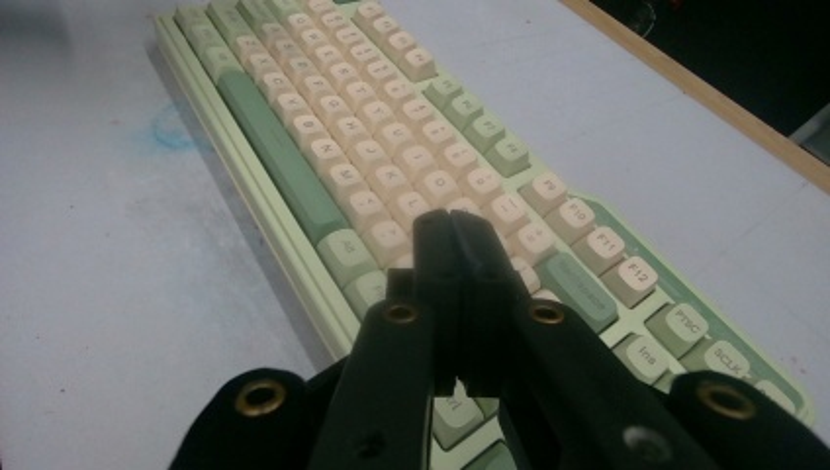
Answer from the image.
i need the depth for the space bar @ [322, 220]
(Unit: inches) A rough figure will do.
7 in.
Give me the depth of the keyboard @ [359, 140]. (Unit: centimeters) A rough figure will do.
22 cm.
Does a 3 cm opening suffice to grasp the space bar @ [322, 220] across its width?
Yes.
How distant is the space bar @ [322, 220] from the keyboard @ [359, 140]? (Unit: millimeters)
55 mm.
